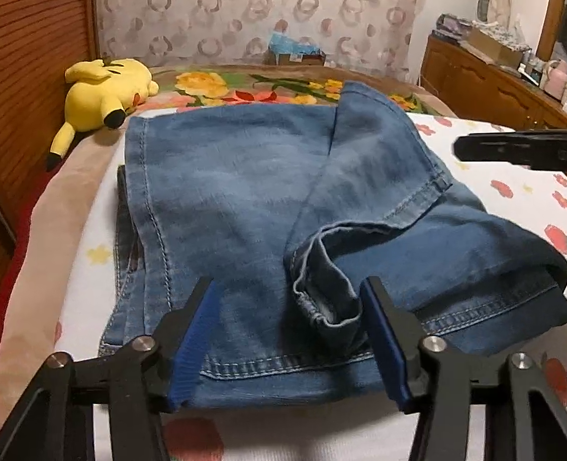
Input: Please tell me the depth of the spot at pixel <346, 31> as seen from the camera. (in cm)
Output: 178.5
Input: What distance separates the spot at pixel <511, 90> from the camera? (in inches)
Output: 50.5
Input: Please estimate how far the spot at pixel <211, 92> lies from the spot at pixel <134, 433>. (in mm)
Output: 1171
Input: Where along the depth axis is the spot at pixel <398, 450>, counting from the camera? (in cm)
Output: 12.5
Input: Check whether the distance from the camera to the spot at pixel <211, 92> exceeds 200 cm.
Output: no
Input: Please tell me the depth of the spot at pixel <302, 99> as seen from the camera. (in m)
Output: 1.111
